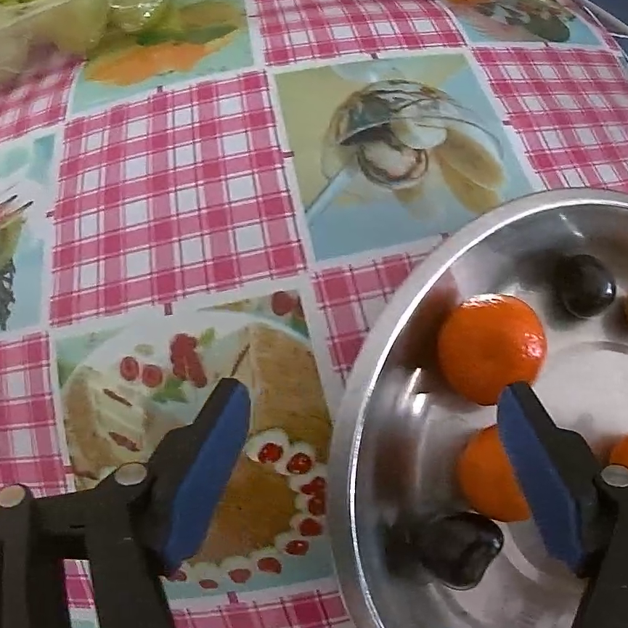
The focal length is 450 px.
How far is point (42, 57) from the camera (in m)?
0.217
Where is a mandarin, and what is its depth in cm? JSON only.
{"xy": [492, 343], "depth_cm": 14.1}
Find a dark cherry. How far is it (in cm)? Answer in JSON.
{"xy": [585, 284], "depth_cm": 17.0}
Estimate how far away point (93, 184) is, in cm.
18.9
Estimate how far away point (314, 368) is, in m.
0.167
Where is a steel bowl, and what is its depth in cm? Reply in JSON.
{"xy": [383, 432], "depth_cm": 14.3}
